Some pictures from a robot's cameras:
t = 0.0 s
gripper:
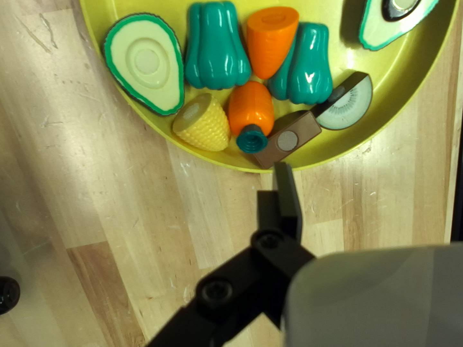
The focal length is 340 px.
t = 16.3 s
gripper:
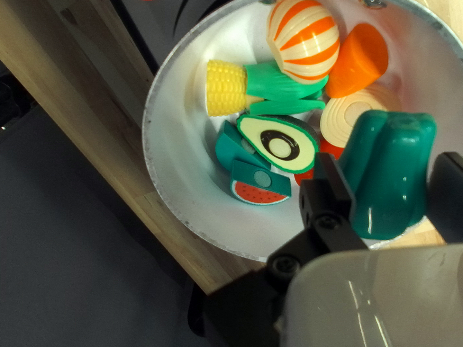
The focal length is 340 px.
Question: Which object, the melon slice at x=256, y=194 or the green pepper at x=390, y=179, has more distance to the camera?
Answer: the melon slice

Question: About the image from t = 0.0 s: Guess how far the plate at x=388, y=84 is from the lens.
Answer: around 10.7 inches

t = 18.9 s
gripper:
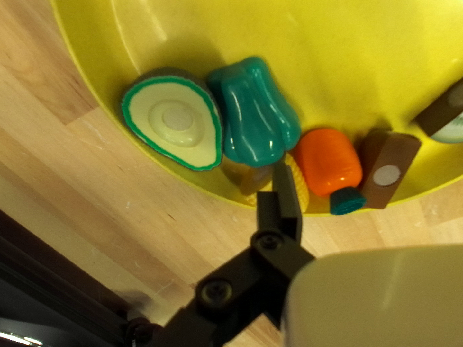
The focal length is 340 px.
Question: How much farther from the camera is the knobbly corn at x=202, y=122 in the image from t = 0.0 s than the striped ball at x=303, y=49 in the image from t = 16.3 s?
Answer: 1.3 inches

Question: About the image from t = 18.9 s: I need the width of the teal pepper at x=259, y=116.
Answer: around 1.5 inches

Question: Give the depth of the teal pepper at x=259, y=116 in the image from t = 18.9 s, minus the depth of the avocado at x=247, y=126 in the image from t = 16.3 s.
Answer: -2.7 inches

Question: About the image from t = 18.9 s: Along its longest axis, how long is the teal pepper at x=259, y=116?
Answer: around 2.3 inches

